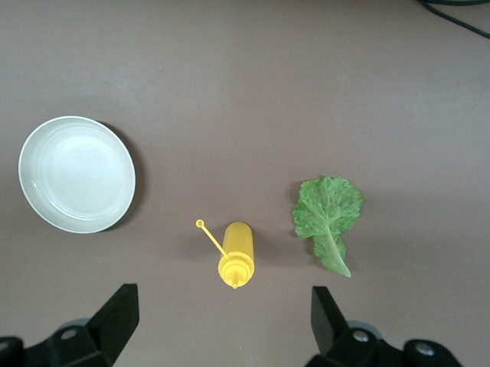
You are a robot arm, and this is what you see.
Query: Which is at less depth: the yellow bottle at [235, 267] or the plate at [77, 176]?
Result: The yellow bottle
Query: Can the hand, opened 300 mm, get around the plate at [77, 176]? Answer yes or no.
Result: Yes
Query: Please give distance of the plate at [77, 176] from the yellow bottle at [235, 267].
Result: 33.5 cm
